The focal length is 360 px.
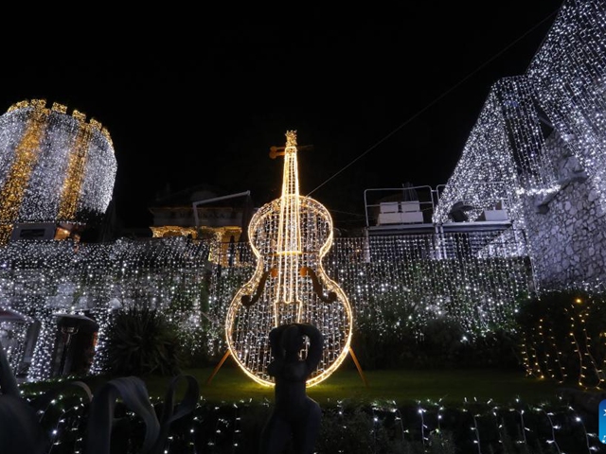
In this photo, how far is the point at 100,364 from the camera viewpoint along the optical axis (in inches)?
286

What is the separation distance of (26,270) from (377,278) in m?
10.8

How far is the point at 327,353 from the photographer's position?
4.89m

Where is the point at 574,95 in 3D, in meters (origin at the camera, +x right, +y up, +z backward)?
(4.92, 2.41, -6.86)

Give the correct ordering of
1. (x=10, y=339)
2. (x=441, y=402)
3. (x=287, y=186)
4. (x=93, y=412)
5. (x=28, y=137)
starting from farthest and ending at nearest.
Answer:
(x=28, y=137) > (x=10, y=339) > (x=287, y=186) > (x=441, y=402) > (x=93, y=412)

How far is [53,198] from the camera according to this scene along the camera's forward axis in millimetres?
17809

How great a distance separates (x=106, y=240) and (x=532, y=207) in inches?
736

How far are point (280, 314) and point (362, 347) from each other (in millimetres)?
4188

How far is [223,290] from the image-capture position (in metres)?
9.75

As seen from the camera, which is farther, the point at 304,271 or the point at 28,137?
the point at 28,137

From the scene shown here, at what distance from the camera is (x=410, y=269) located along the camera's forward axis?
31.5ft

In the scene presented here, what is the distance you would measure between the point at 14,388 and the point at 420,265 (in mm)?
9456

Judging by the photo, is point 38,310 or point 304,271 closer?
point 304,271

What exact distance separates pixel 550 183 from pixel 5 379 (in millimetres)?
9975

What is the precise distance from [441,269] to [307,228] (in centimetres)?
569

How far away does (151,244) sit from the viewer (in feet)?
36.2

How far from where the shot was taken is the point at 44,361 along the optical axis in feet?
28.2

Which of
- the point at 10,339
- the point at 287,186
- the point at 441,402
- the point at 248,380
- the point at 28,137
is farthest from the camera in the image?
the point at 28,137

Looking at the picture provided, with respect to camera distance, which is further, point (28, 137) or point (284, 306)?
point (28, 137)

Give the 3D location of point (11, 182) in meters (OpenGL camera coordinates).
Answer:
(-14.72, 2.27, -17.08)

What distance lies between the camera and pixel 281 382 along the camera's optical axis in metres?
2.89

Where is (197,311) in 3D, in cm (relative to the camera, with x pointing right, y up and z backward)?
(-289, -231, -954)

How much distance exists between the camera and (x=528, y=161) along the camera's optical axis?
29.9 ft
